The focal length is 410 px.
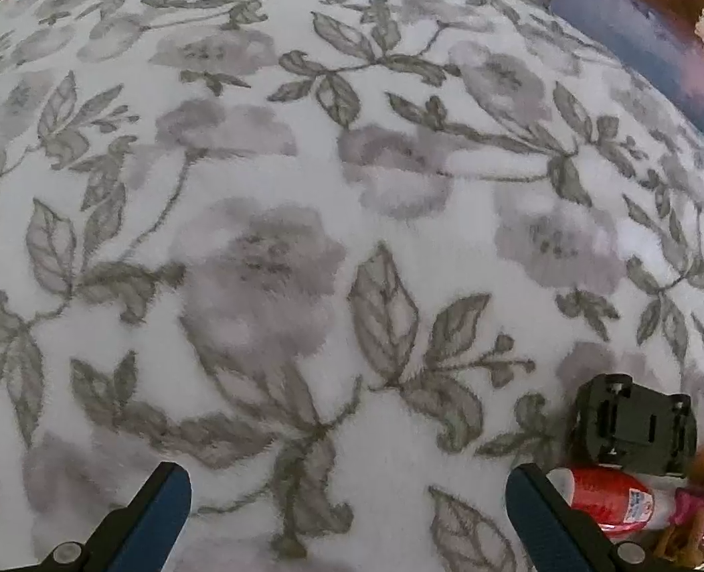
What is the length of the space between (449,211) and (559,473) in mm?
112

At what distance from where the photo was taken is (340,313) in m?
0.15

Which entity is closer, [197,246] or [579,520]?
[579,520]

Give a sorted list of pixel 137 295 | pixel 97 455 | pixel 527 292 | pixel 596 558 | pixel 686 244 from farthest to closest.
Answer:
1. pixel 686 244
2. pixel 527 292
3. pixel 137 295
4. pixel 97 455
5. pixel 596 558

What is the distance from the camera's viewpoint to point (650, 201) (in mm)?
200

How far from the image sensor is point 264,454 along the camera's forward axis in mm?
127

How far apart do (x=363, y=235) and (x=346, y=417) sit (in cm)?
7.0

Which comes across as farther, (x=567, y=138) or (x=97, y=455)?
(x=567, y=138)

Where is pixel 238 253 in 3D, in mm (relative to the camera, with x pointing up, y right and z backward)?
(13, -43, -152)

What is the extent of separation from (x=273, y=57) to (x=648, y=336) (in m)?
0.24

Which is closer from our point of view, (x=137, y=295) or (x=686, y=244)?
(x=137, y=295)

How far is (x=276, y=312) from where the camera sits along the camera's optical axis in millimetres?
145

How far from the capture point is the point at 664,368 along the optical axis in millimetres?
160

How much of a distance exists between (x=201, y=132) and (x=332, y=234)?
0.08 metres

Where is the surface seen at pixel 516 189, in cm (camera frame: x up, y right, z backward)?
(4.6, 7.5, -17.5)

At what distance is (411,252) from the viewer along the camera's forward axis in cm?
16.1

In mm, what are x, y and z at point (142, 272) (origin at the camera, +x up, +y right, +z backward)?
(7, -80, -145)

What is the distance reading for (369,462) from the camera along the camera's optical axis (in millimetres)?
130

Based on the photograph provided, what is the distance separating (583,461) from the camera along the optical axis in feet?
0.40

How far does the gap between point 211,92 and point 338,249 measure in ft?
0.36

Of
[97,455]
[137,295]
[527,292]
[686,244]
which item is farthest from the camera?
[686,244]

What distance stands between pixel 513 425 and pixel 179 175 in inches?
6.70

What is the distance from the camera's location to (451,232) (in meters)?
0.17
